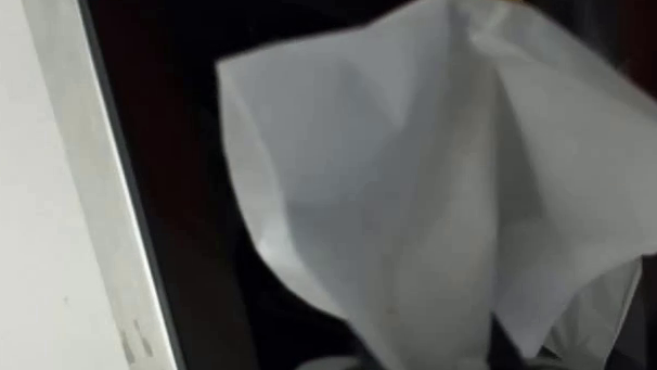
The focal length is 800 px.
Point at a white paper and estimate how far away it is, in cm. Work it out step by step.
Position in the image: (461, 170)
Endpoints: (341, 317), (574, 39)
Apparent size = √((574 − 341)² + (317 − 39)²) = 363 px
Actual size ≈ 6.7 cm
Depth = focal length × actual size ÷ apparent size = 800 × 6.7 ÷ 363 = 14.8 cm
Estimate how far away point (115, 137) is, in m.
0.227
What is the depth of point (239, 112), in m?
0.152
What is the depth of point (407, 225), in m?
0.155
